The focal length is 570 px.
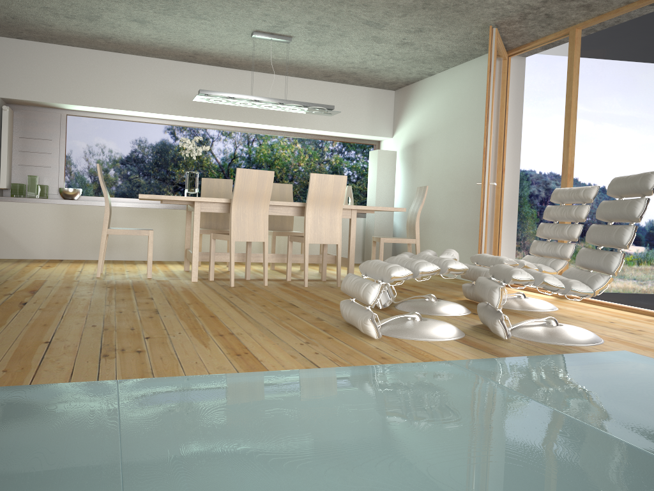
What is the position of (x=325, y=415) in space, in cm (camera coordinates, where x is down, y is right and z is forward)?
(60, -1, 183)

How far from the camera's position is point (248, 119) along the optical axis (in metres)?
7.26

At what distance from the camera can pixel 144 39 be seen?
609cm

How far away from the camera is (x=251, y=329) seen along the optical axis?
3117 mm

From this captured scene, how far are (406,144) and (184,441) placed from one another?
21.2 feet

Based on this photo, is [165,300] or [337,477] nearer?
[337,477]

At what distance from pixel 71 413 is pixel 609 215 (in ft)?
9.90

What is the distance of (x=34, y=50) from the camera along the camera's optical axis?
636cm

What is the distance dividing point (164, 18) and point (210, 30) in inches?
18.6

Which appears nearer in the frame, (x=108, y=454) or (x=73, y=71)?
(x=108, y=454)

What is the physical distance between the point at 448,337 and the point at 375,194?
4.54 meters

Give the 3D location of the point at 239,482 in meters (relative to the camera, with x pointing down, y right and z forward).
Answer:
(0.60, -0.21, 1.35)

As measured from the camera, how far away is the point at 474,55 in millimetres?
6123

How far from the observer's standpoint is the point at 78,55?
21.4 feet

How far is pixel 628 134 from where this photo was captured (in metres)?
4.53

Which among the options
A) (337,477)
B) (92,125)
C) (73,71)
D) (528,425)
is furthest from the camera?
(92,125)

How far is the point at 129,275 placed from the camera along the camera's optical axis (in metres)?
5.34

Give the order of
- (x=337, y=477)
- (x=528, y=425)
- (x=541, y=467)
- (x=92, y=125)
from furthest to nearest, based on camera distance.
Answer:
1. (x=92, y=125)
2. (x=528, y=425)
3. (x=541, y=467)
4. (x=337, y=477)

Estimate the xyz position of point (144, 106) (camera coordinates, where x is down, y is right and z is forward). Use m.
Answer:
(-1.46, -2.20, 6.80)

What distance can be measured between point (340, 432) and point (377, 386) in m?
0.50

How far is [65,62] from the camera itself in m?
6.48

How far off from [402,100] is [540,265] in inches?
159

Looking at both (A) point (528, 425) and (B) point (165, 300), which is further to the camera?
(B) point (165, 300)
